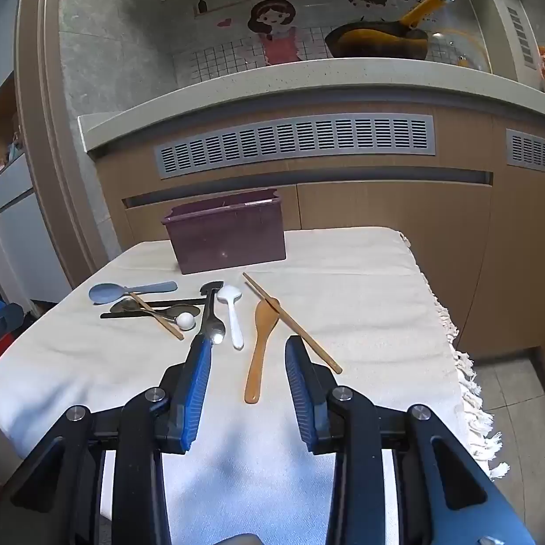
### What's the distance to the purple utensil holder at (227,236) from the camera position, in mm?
approx. 421 mm

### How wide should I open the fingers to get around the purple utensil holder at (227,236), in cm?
approx. 18 cm

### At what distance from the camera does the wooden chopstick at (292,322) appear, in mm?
approx. 290 mm

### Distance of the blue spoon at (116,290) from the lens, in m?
approx. 0.41 m

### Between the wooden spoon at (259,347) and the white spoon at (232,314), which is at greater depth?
the white spoon

